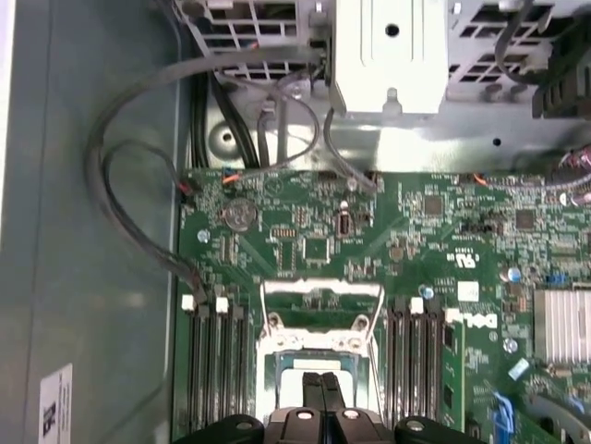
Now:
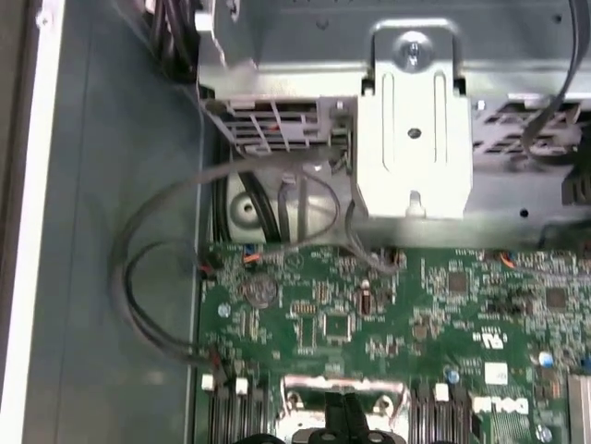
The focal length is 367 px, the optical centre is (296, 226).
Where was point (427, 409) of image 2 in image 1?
[402, 322]
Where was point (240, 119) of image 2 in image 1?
[218, 30]
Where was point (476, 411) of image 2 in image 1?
[449, 321]
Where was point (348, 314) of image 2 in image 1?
[327, 238]
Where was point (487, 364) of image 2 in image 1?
[459, 283]
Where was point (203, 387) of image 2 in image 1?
[183, 307]
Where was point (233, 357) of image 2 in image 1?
[213, 282]
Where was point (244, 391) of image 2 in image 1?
[224, 310]
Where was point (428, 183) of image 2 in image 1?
[405, 81]
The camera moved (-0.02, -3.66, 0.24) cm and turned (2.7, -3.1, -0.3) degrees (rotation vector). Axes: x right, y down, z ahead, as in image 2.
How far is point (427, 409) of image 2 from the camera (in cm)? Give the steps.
Same point in image 1: (402, 322)
Lens distortion: small
Without the rotation = (402, 322) rotated by (-2.7, 3.1, 0.3) degrees = (425, 343)
Disparity in y = 343 − 409 = -66 px
Pixels from centre = 343 − 226 = 117 px
Depth = (focal length × move down − pixels from centre × move ahead) / disparity = (367 × (-3.66) − 117 × 0.24) / (-66) = (-1343.22 − 28.08) / (-66) = -1371.3 / (-66) = 20.8 cm
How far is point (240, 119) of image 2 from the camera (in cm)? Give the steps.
Same point in image 1: (218, 30)
Lens distortion: small
Without the rotation = (218, 30) rotated by (-2.7, 3.1, 0.3) degrees = (241, 53)
Disparity in y = 53 − 119 = -66 px
Pixels from centre = 53 − 226 = -173 px
Depth = (focal length × move down − pixels from centre × move ahead) / disparity = (367 × (-3.66) − (-173) × 0.24) / (-66) = (-1343.22 − (-41.52)) / (-66) = -1301.7 / (-66) = 19.7 cm
